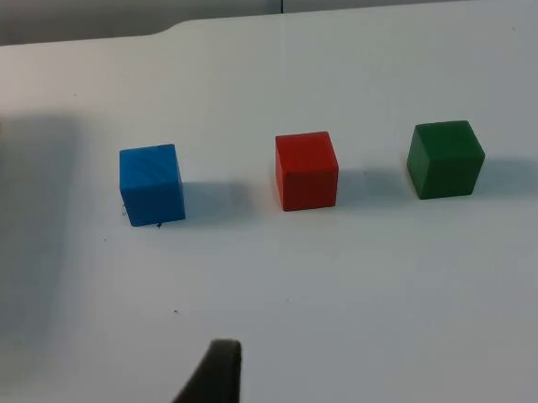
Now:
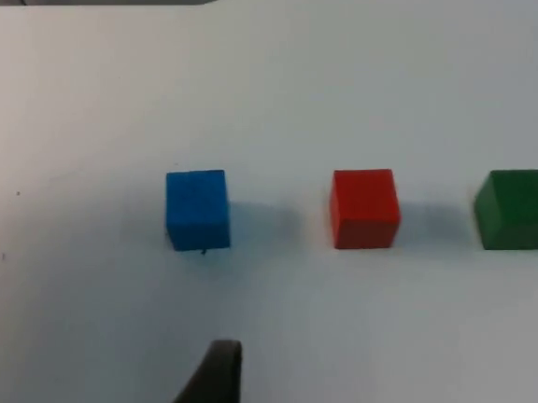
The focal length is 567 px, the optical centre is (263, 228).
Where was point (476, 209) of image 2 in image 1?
[408, 166]
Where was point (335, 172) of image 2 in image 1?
[277, 137]
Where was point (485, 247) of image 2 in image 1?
[420, 197]
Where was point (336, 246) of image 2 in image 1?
[284, 208]
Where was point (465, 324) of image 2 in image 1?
[409, 260]
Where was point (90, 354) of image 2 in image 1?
[49, 320]
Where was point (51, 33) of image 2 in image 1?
[10, 64]
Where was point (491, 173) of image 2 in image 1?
[416, 127]
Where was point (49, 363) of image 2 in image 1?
[8, 331]
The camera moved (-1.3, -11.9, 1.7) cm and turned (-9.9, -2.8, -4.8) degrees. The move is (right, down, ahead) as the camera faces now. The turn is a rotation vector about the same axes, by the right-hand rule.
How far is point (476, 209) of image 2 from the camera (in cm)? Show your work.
In image 1: (408, 166)
Lens distortion: small
Without the rotation = (408, 166) rotated by (9.9, 2.8, 4.8) degrees = (452, 77)
Parallax in y = 77 - 209 = -132 px
Pixels from centre = 77 - 228 = -151 px
Depth = (focal length * move down - pixels from centre * move ahead) / parallax = (567 * (-11.9) - (-151) * 1.7) / (-132) = (-6747.3 - (-256.7)) / (-132) = -6490.6 / (-132) = 49.2 cm
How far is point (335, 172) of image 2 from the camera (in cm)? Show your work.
In image 1: (277, 137)
Lens distortion: small
Without the rotation = (277, 137) rotated by (9.9, 2.8, 4.8) degrees = (318, 35)
Parallax in y = 35 - 172 = -137 px
Pixels from centre = 35 - 228 = -193 px
Depth = (focal length * move down - pixels from centre * move ahead) / parallax = (567 * (-11.9) - (-193) * 1.7) / (-137) = (-6747.3 - (-328.1)) / (-137) = -6419.2 / (-137) = 46.9 cm
